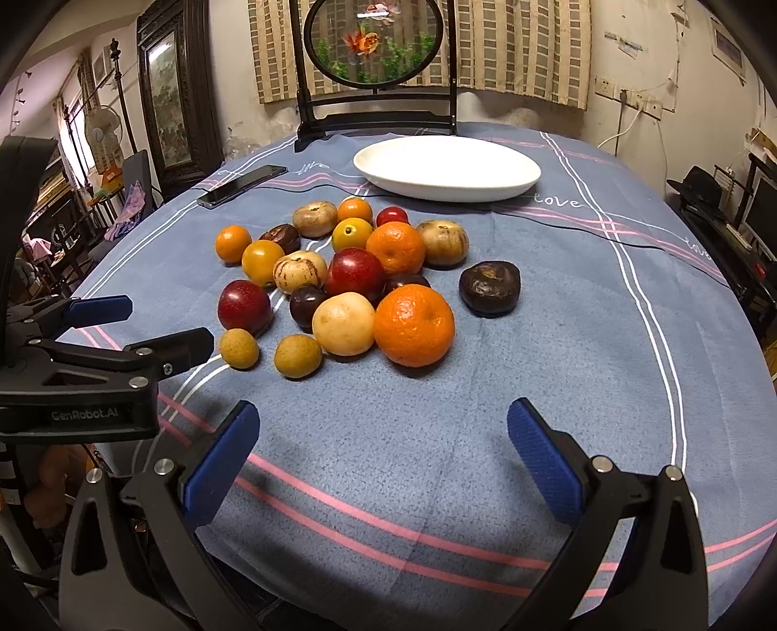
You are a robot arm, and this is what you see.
To bring the camera into contact with one of the orange fruit located at (413, 325) or the phone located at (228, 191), which needs less travel?

the orange fruit

Would a depth camera at this viewpoint give the phone a lesser depth reading than the orange fruit located at (413, 325)?

no

If a gradient fades the image to black at its bottom edge, which of the phone or the orange fruit located at (413, 325) would be dimmed more?

the orange fruit

If a finger tracing straight across the picture must touch the phone before the orange fruit located at (413, 325), does it start from the right or left?

left

With a gradient filter shading the upper part of the frame, which of the orange fruit located at (413, 325) or the phone receives heavier shading?

the phone

